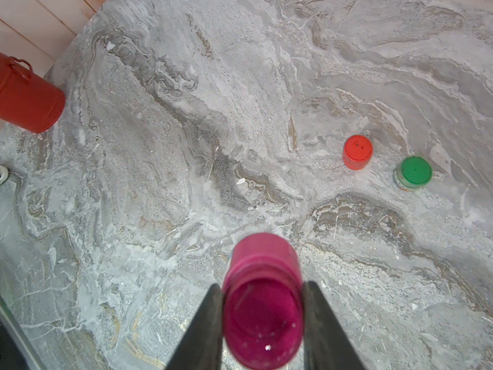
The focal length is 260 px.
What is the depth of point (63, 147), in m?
0.470
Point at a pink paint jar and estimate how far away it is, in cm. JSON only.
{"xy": [263, 314], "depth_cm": 8.4}
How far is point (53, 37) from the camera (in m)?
0.584
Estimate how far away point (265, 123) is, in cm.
39.6
